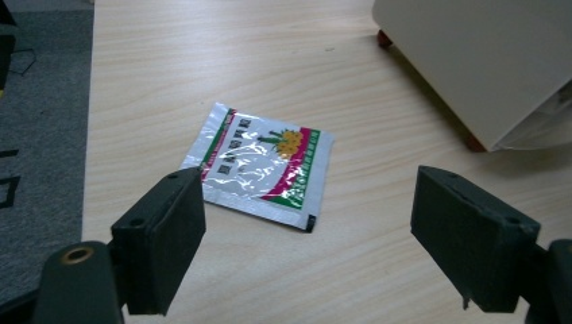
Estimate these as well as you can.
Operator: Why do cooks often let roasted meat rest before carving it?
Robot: Resting helps the meat hold on to its juices when it is cut.
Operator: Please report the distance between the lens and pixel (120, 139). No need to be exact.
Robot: Estimated at 179mm.
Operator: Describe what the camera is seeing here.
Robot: A small, shiny printed sachet lies on a pale wood-grain tabletop between two dark gripper fingers. Part of a pale, boxy object on small feet is at the upper right. A grey floor shows past the table's edge on the left.
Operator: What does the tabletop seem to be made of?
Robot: Wood or wood laminate
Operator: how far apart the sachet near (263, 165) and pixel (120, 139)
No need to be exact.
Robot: roughly 90mm
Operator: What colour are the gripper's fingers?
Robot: Black
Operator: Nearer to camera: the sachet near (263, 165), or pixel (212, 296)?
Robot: Pixel (212, 296).
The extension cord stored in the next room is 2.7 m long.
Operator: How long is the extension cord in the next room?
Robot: 2.7 m
